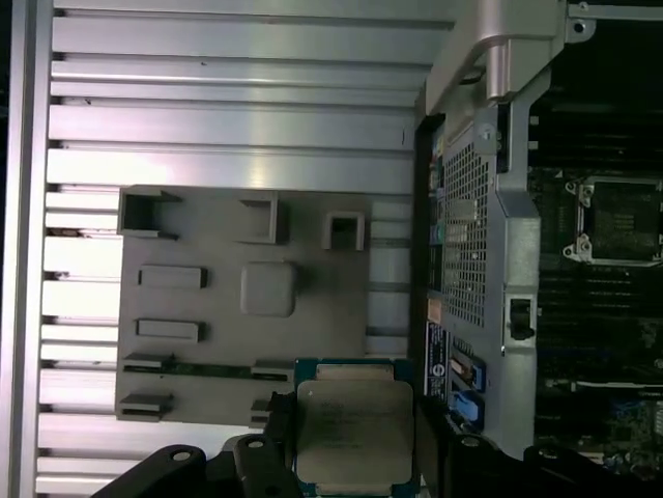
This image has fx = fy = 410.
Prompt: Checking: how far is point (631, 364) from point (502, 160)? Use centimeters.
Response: 25.2 centimeters

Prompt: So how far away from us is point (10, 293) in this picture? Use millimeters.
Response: 364 millimeters

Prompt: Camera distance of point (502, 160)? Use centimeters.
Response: 21.4 centimeters

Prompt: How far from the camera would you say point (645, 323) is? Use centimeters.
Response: 34.9 centimeters

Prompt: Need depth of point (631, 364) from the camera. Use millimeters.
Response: 342 millimeters

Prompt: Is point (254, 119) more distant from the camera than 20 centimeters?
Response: yes

